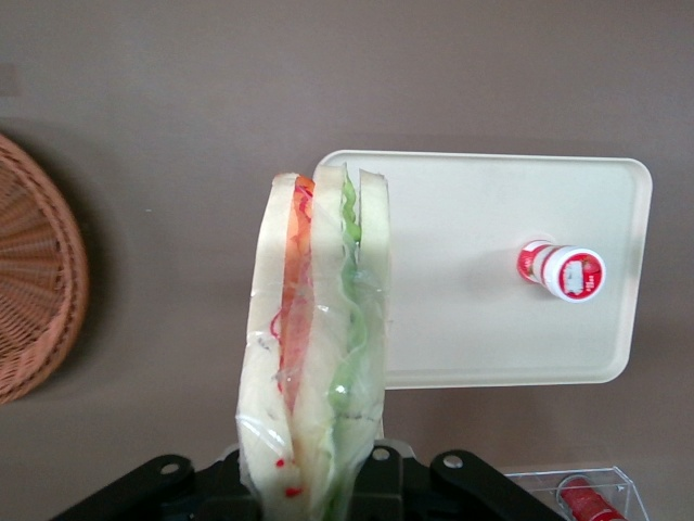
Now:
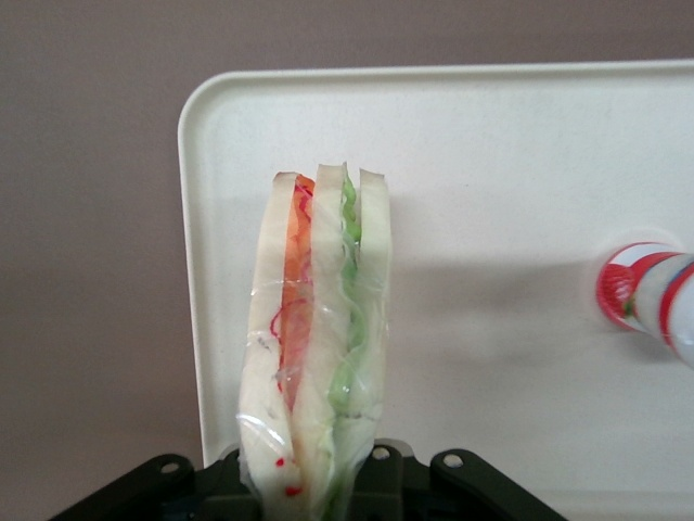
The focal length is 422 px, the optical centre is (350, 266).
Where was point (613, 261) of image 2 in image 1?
[524, 248]
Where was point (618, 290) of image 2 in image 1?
[526, 262]
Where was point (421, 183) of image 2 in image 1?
[433, 208]
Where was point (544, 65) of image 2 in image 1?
[494, 152]
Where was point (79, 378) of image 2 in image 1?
[237, 312]
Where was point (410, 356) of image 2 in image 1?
[424, 297]
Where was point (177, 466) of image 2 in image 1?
on the gripper
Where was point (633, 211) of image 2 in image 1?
[534, 224]
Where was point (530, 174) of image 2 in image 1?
[486, 204]
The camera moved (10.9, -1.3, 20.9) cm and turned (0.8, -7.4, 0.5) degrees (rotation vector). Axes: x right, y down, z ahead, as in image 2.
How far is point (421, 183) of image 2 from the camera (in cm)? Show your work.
Same point in image 1: (433, 208)
Lens distortion: small
With the camera's turn undone = (433, 208) rotated by (-0.8, 7.4, -0.5) degrees = (491, 211)
Disparity in x = 491 − 421 = 70 px
Pixels from centre = 491 − 350 = 141 px
Depth = (focal length × move right − pixels from centre × move ahead) ÷ disparity = (422 × 10.9 − 141 × 20.9) ÷ 70 = (4599.8 − 2946.9) ÷ 70 = 1652.9 ÷ 70 = 23.6 cm
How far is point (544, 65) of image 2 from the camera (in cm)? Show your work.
Same point in image 1: (494, 152)
Lens distortion: small
With the camera's turn undone = (494, 152) rotated by (-0.8, 7.4, -0.5) degrees = (556, 151)
Disparity in y = 151 − 65 = 86 px
Pixels from centre = 151 − 266 = -115 px
Depth = (focal length × move down − pixels from centre × move ahead) ÷ disparity = (422 × (-1.3) − (-115) × 20.9) ÷ 86 = (-548.6 − (-2403.5)) ÷ 86 = 1854.9 ÷ 86 = 21.6 cm
